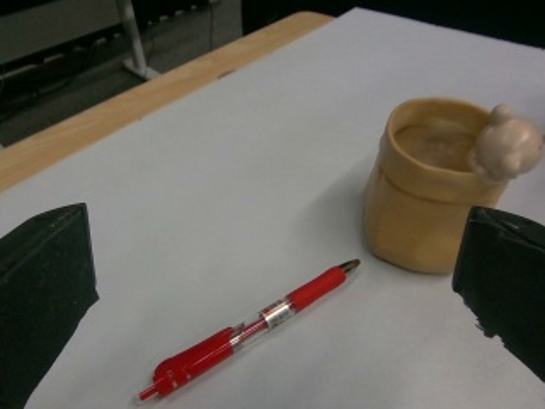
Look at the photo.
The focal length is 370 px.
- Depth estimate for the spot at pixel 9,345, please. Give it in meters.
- 0.058 m
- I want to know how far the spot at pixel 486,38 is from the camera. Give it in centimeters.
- 49.0 cm
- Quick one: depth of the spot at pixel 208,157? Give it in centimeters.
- 32.1 cm
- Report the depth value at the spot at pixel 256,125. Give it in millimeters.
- 357 mm
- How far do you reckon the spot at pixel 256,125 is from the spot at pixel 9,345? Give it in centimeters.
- 31.6 cm
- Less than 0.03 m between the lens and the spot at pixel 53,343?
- No
